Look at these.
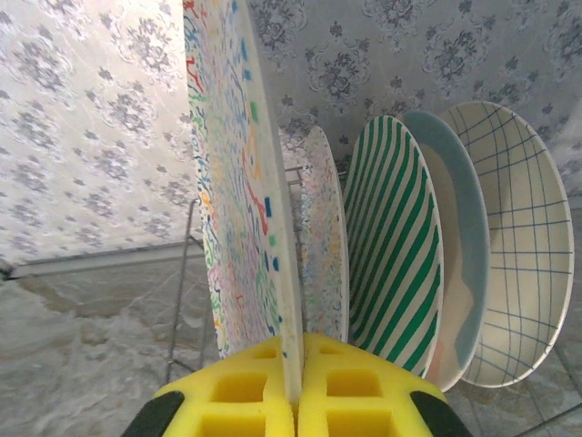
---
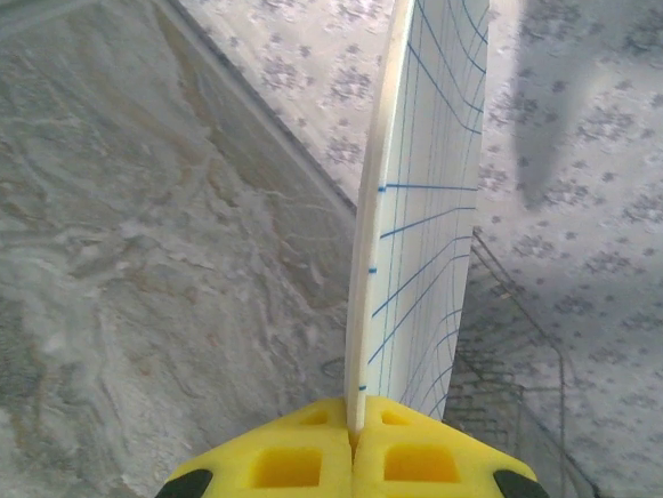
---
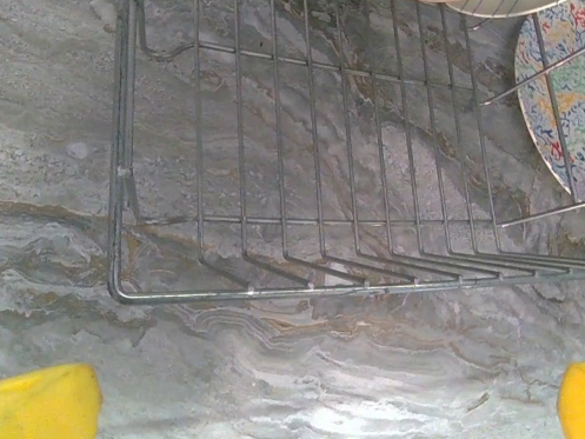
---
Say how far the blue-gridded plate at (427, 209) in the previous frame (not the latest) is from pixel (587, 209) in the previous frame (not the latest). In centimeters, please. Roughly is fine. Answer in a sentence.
As the crow flies, the blue-gridded plate at (427, 209) in the previous frame (not the latest) to pixel (587, 209) in the previous frame (not the latest) is 44 cm.
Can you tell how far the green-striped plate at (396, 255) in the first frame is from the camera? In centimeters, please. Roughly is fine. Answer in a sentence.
In camera coordinates, the green-striped plate at (396, 255) in the first frame has a depth of 29 cm.
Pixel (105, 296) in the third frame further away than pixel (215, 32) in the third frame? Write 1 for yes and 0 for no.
0
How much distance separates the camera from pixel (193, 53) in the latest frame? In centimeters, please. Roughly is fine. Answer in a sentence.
The camera is separated from pixel (193, 53) in the latest frame by 31 cm.
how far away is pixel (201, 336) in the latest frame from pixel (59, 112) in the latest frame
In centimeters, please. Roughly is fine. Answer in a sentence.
Pixel (59, 112) in the latest frame and pixel (201, 336) in the latest frame sit about 15 cm from each other.
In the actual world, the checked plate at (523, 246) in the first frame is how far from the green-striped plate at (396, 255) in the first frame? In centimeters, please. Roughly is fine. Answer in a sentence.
The distance from the checked plate at (523, 246) in the first frame to the green-striped plate at (396, 255) in the first frame is 9 cm.
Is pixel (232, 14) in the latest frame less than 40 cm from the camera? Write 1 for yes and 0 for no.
1
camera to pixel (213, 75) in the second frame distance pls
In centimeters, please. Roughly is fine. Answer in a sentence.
Measured from the camera, pixel (213, 75) in the second frame is 49 cm away.
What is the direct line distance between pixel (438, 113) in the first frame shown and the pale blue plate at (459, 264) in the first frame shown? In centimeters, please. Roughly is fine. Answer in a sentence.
The Euclidean distance from pixel (438, 113) in the first frame shown to the pale blue plate at (459, 264) in the first frame shown measures 22 cm.
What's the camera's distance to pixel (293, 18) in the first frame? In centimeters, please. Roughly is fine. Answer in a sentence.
Pixel (293, 18) in the first frame appears at a camera distance of 32 cm.
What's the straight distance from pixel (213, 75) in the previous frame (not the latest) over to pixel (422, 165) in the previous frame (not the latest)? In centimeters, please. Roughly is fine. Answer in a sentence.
Pixel (213, 75) in the previous frame (not the latest) and pixel (422, 165) in the previous frame (not the latest) sit about 44 cm from each other.
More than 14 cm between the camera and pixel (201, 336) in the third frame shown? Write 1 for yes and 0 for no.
1
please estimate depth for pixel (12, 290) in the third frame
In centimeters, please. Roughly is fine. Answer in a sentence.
Pixel (12, 290) in the third frame lies at roughly 25 cm from the camera.
